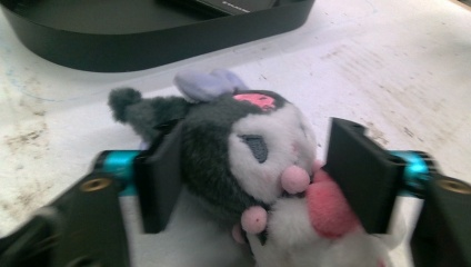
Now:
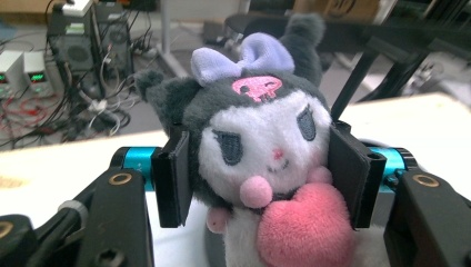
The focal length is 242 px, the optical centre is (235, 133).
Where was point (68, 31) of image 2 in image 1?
out of view
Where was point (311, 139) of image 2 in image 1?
moved
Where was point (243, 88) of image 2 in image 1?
moved
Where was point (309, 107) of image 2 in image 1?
moved
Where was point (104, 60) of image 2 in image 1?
out of view
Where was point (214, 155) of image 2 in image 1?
moved
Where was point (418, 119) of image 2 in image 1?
out of view
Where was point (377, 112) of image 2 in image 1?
out of view
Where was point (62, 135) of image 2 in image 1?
out of view
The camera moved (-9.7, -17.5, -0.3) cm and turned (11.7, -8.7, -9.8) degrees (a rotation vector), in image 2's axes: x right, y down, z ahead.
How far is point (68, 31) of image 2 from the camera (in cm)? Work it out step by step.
Same point in image 1: out of view, so can't triangulate
Depth by eye ≈ 106.7 cm
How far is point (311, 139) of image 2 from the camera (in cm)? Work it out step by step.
Same point in image 1: it moved, so can't triangulate
Depth by eye ≈ 9.2 cm
